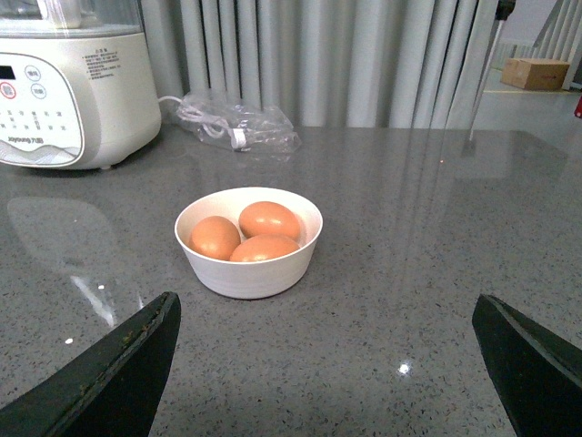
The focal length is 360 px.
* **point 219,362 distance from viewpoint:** 234 mm
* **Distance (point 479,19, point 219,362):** 671 mm
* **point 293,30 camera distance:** 641 mm
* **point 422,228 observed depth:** 379 mm
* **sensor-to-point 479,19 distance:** 600 mm
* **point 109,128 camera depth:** 463 mm
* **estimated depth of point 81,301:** 280 mm
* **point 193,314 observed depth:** 269 mm
